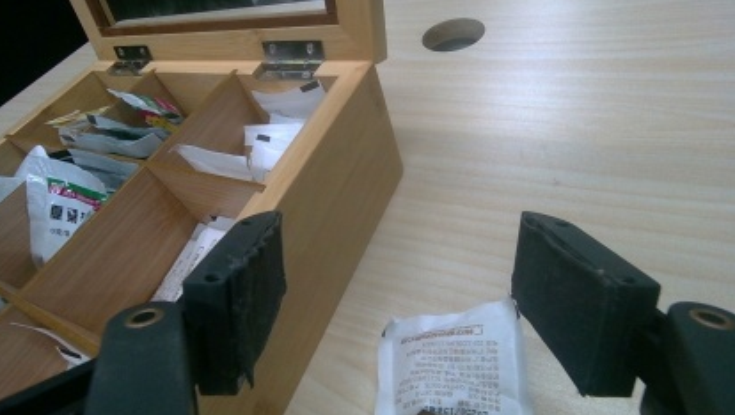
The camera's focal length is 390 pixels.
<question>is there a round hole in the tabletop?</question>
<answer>yes, there's a round hole in the tabletop.</answer>
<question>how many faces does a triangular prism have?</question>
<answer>five faces</answer>
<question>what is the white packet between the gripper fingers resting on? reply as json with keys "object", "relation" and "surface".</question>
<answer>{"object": "white packet", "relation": "on", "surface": "table"}</answer>
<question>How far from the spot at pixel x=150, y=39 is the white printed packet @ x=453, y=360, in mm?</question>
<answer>252 millimeters</answer>
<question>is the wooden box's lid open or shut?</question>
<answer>the wooden box's lid is open.</answer>
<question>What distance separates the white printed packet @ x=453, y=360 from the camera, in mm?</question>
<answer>141 millimeters</answer>
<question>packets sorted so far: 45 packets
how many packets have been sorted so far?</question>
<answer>45 packets have been sorted so far.</answer>
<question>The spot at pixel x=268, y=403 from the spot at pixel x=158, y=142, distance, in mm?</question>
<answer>125 millimeters</answer>
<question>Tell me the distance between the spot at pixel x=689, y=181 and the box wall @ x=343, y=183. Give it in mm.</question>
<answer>164 millimeters</answer>
